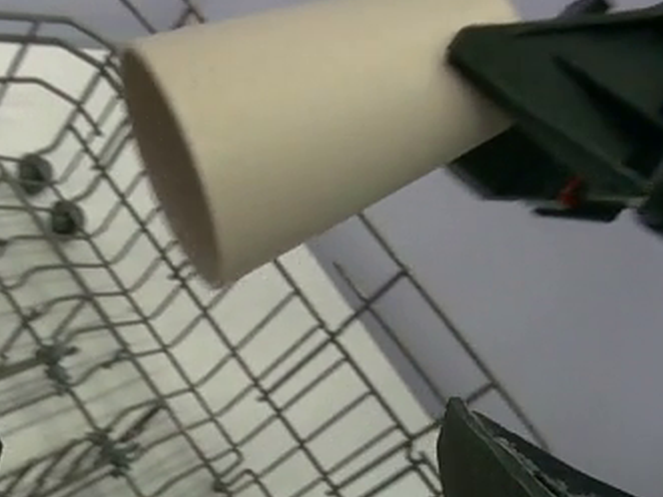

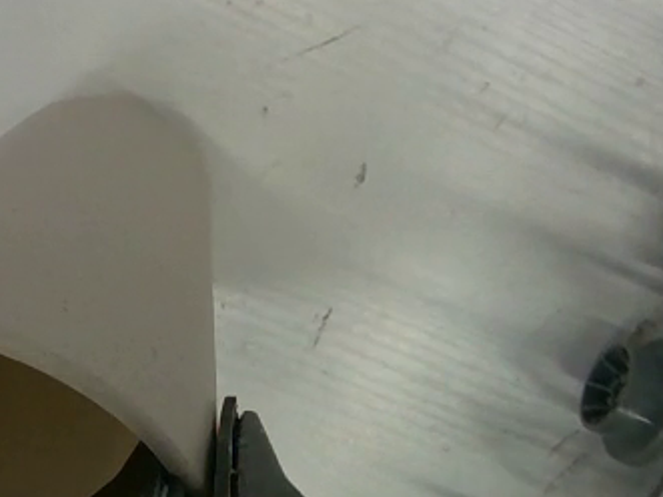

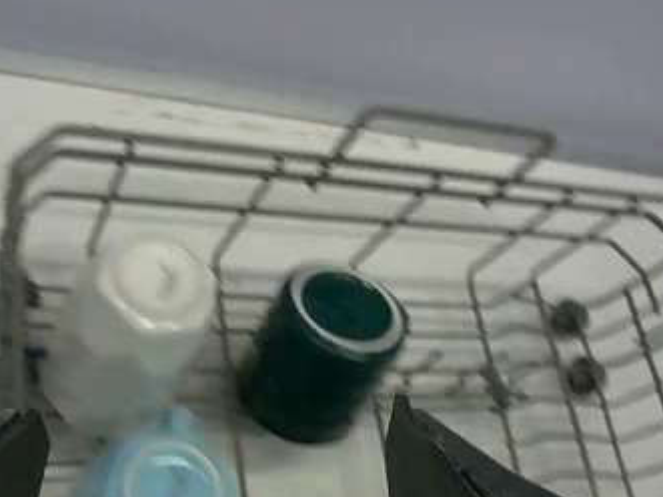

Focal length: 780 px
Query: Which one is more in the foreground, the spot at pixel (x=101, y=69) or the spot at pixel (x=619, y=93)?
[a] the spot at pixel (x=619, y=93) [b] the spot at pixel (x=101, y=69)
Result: [b]
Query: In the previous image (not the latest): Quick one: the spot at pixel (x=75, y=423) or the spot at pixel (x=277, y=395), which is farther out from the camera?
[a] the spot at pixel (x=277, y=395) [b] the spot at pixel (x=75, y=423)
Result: [a]
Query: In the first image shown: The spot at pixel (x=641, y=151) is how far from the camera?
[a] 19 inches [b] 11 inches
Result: [b]
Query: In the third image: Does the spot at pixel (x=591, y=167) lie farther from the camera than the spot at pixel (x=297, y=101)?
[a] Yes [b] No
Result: [a]
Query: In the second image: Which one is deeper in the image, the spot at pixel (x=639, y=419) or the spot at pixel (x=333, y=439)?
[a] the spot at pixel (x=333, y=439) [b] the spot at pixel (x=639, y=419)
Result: [a]
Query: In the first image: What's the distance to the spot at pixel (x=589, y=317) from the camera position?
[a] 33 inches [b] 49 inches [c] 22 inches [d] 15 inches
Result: [a]
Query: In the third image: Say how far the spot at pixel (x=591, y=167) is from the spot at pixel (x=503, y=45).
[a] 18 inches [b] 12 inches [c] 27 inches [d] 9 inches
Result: [d]
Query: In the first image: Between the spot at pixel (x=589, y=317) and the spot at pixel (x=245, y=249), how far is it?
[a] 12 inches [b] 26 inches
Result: [b]
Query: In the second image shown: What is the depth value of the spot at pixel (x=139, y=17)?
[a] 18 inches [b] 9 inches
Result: [b]
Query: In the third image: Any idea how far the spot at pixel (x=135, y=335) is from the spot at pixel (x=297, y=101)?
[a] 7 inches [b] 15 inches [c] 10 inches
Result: [b]
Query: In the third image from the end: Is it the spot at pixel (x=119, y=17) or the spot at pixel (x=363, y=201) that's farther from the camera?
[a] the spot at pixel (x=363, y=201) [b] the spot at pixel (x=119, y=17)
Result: [b]
